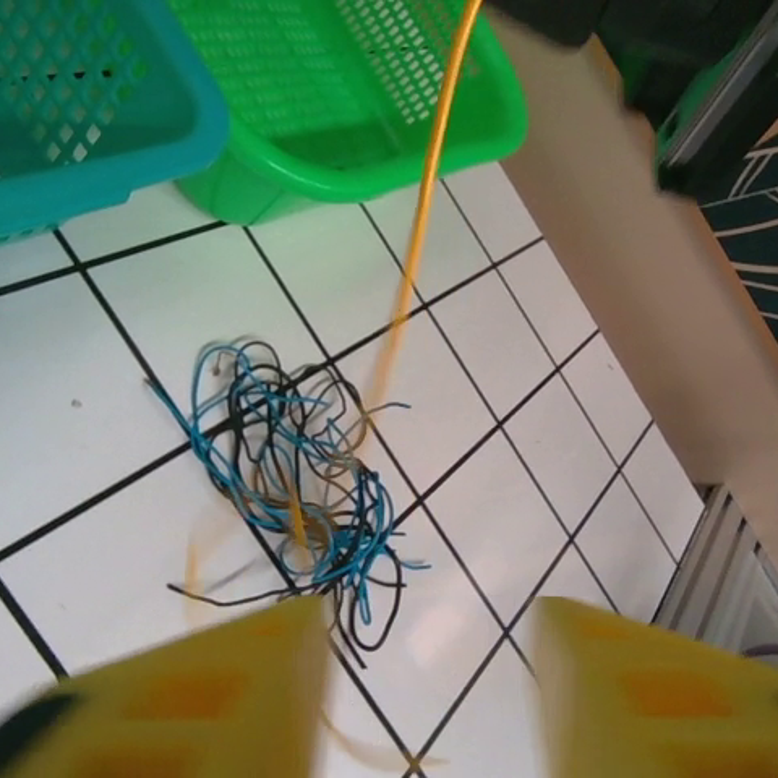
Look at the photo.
* **L/R offset from the gripper to the teal basket seen at (52, 106) (centimetres; use signs: + is left):** 16.9
* **the teal basket seen at (52, 106) depth along approach from the jaw tips (centimetres):** 24.3
